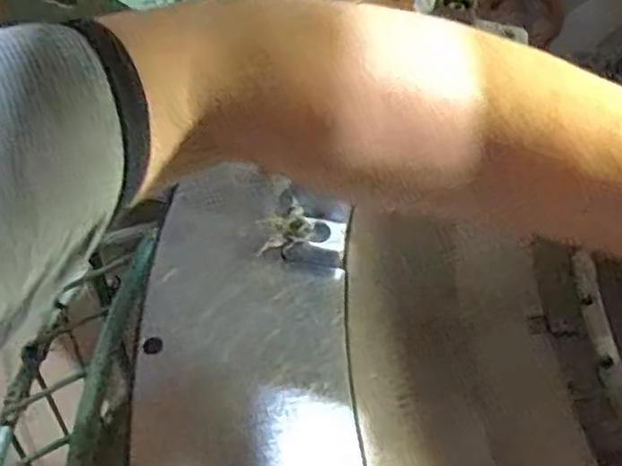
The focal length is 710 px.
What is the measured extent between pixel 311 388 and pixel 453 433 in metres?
0.08

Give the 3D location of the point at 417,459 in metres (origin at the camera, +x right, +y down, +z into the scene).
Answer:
(0.056, 0.118, 0.374)

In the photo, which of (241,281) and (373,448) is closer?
(373,448)

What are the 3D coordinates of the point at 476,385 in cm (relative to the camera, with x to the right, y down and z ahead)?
(9.1, 8.4, 39.4)

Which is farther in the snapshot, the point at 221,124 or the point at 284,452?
the point at 284,452

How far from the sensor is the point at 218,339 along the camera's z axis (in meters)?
0.41

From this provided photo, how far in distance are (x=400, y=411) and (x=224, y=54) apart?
216 mm

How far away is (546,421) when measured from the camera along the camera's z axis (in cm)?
38.2

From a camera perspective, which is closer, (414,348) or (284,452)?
(284,452)

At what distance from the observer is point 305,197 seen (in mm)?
433

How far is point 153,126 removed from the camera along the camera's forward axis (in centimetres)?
26.5

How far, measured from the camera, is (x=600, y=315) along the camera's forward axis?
0.42m

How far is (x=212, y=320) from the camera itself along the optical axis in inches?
16.41

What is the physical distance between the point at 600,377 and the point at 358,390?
5.33 inches

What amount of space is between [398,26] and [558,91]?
0.199 feet

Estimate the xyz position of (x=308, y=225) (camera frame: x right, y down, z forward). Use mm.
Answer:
(-1, -5, 435)

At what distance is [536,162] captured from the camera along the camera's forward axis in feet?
0.76

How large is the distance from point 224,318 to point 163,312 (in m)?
0.04

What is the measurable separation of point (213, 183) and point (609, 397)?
268mm

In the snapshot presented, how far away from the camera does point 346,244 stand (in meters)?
0.44

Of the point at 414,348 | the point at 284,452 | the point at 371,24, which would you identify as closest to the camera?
the point at 371,24

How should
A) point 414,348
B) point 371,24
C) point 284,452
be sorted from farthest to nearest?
point 414,348 > point 284,452 > point 371,24

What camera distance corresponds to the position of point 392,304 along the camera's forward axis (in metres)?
0.42
